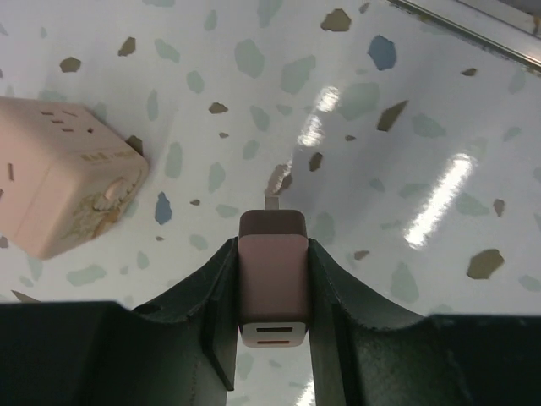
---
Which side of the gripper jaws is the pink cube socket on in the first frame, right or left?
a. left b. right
a.
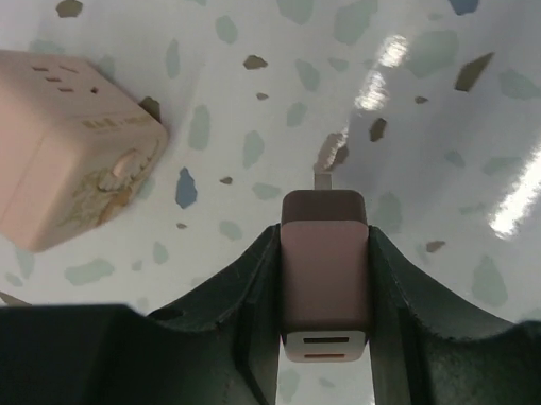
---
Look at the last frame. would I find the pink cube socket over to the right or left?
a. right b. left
b.
